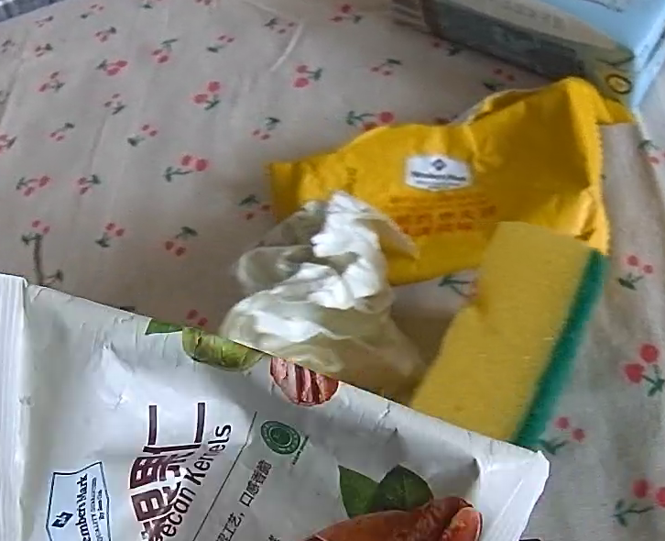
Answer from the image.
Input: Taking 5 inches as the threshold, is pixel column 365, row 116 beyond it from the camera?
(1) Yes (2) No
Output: 1
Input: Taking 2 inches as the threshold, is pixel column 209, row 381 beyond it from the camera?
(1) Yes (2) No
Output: 1
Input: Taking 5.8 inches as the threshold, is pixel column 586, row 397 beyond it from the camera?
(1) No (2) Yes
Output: 2
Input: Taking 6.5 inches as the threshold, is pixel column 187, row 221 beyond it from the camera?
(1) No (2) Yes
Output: 2
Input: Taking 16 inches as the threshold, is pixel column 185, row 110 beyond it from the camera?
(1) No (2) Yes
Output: 1
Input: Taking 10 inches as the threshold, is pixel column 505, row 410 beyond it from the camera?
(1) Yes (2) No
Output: 2
